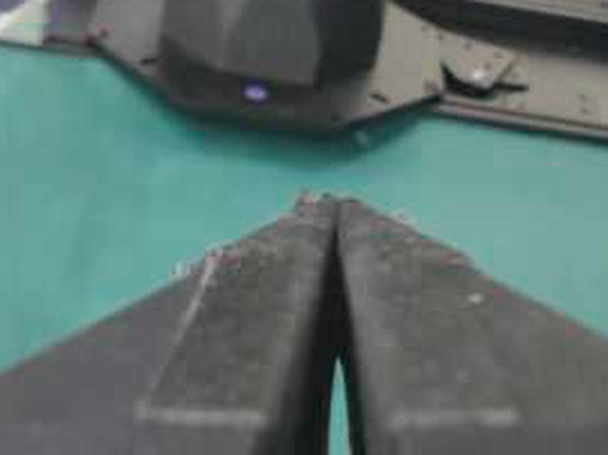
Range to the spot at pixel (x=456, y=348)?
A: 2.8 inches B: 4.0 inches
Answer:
B
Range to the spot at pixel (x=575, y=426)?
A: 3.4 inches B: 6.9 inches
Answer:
A
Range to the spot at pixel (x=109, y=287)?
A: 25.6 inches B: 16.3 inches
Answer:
A
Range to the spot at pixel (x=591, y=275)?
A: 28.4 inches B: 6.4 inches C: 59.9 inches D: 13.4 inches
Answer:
A
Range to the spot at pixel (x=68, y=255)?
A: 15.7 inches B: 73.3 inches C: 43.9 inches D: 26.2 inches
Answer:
D
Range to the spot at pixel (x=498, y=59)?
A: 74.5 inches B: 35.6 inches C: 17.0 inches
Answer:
B
